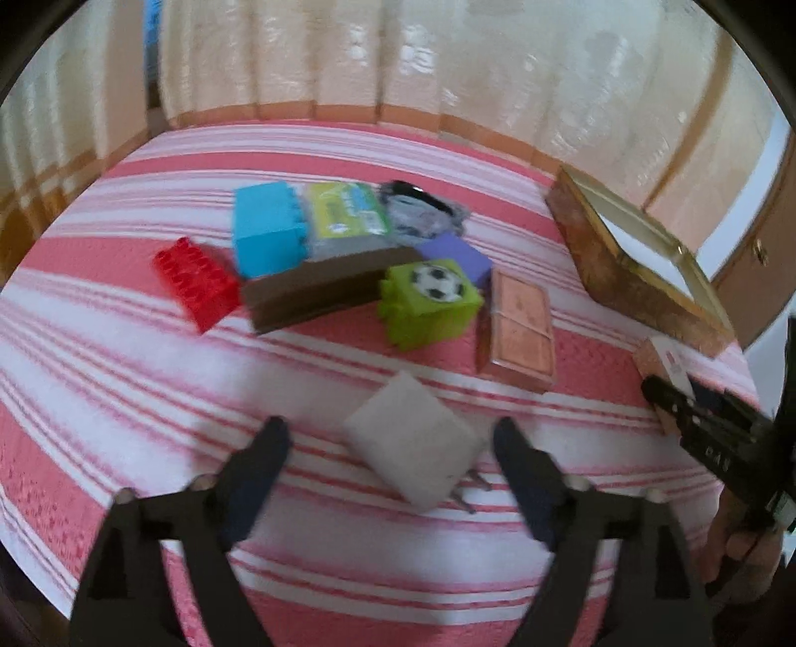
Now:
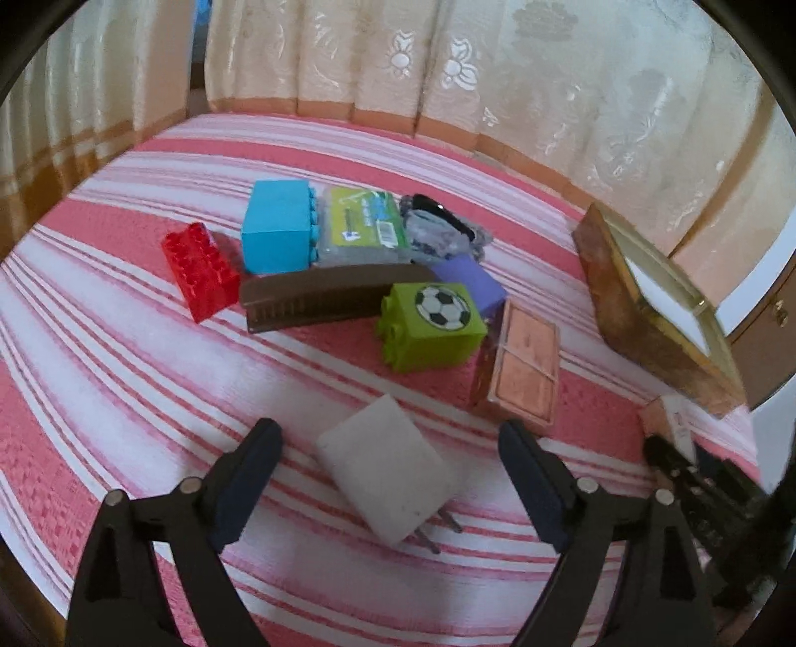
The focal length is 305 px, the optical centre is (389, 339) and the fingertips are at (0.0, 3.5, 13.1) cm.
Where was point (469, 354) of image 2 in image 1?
[468, 323]
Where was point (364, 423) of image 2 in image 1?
[387, 402]
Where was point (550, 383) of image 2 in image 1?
[547, 341]
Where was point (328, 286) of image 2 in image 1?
[325, 279]
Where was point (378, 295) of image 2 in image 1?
[374, 281]
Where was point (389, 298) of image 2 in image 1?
[387, 281]
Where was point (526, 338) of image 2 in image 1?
[518, 302]
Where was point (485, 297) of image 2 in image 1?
[474, 269]
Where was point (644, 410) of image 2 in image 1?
[637, 355]
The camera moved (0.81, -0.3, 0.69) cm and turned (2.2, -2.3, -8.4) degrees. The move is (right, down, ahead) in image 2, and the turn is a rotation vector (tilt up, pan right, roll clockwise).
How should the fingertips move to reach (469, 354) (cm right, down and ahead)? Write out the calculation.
Match in image 1: (468, 323)
Lens distortion: small
Corrected for the turn = (468, 323) rotated by (-2.2, 2.3, 8.4) degrees = (482, 347)
Disparity in x = 482 - 469 = 13 px
Pixels from centre = 482 - 389 = 93 px
Depth = (focal length * move right - pixels from centre * move ahead) / disparity = (305 * 0.81 - 93 * 0.69) / 13 = (247.05 - 64.17) / 13 = 182.88 / 13 = 14.1 cm
Right of the camera = (x - centre x) * depth / focal length = (469 - 389) * 14.1 / 305 = 3.7 cm
Down from the camera = (y - centre y) * depth / focal length = (354 - 339) * 14.1 / 305 = 0.7 cm
Offset = (right, down, depth) - fingertips = (3.7, 0.7, 14.1) - (0.0, 3.5, 13.1) = (3.7, -2.8, 1.0) cm
Between the fingers? no
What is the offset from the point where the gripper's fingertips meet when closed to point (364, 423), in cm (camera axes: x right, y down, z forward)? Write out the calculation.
Match in image 1: (387, 402)
Lens distortion: small
Corrected for the turn = (387, 402) rotated by (-2.2, 2.3, 8.4) degrees = (389, 414)
Disparity in x = 389 - 364 = 25 px
Pixels from centre = 389 - 389 = 0 px
Depth = (focal length * move right - pixels from centre * move ahead) / disparity = (305 * 0.81 - 0 * 0.69) / 25 = (247.05 - 0) / 25 = 247.05 / 25 = 9.9 cm
Right of the camera = (x - centre x) * depth / focal length = (364 - 389) * 9.9 / 305 = -0.8 cm
Down from the camera = (y - centre y) * depth / focal length = (423 - 339) * 9.9 / 305 = 2.7 cm
Offset = (right, down, depth) - fingertips = (-0.8, 2.7, 9.9) - (0.0, 3.5, 13.1) = (-0.8, -0.8, -3.2) cm
Between the fingers? maybe
